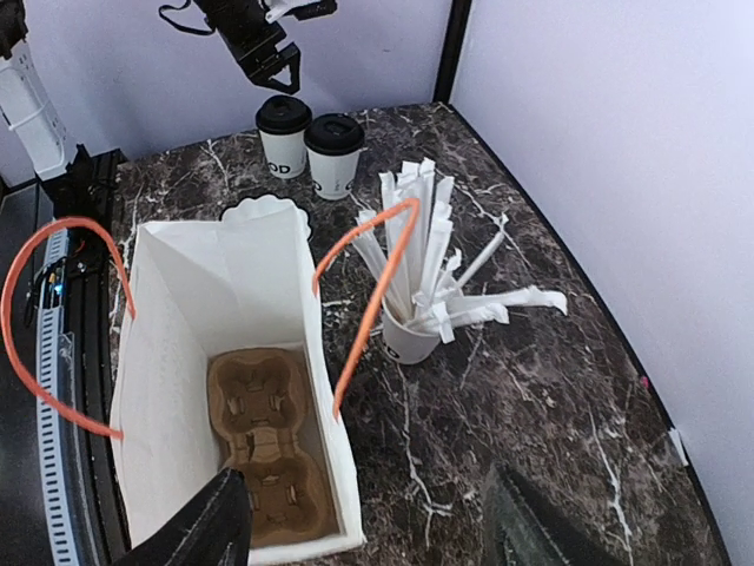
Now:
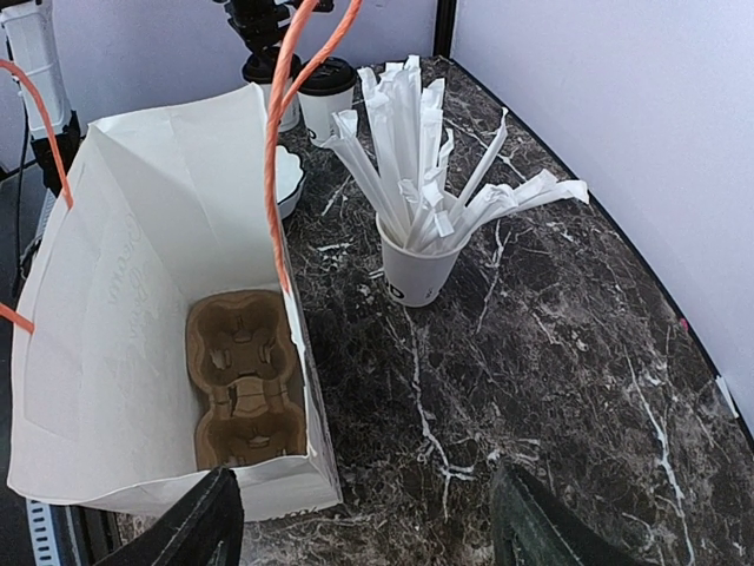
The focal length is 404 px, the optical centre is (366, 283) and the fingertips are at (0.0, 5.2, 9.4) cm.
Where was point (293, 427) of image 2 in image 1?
[302, 471]
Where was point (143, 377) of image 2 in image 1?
[184, 440]
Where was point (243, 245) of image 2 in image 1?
[265, 319]
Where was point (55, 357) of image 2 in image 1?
[136, 451]
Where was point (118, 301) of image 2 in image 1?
[165, 380]
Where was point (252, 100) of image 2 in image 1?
[290, 217]
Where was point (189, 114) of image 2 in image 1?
[232, 227]
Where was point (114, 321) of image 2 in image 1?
[166, 401]
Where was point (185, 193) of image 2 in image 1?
[221, 283]
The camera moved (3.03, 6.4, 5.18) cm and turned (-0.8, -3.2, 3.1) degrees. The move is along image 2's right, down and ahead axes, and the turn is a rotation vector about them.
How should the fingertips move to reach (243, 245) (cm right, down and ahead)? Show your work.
Same point in image 1: (265, 319)
Lens distortion: small
Without the rotation = (265, 319) rotated by (0.8, 3.2, -3.1) degrees = (291, 318)
Disparity in y = 318 - 245 = 73 px
Pixels from centre = 318 - 283 = 35 px
Depth = (focal length × move down - pixels from centre × move ahead) / disparity = (404 × 6.4 - 35 × 5.18) / 73 = (2585.6 - 181.3) / 73 = 2404.3 / 73 = 32.9 cm
Right of the camera ≈ -10.4 cm
Down from the camera ≈ -3.2 cm
From the fingertips = (right, down, depth) - fingertips = (-10.4, -3.2, 32.9) - (0.0, 5.2, 9.4) = (-10.4, -8.4, 23.5) cm
Would the fingertips close on that exact spot? no
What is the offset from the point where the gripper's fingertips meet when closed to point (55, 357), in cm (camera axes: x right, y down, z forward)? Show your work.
Same point in image 1: (136, 451)
Lens distortion: too large to triangulate
Estimated depth ≈ 14.5 cm
Right of the camera ≈ -14.2 cm
Down from the camera ≈ 3.4 cm
From the fingertips = (right, down, depth) - fingertips = (-14.2, 3.4, 14.5) - (0.0, 5.2, 9.4) = (-14.2, -1.8, 5.1) cm
Would the fingertips close on that exact spot? no
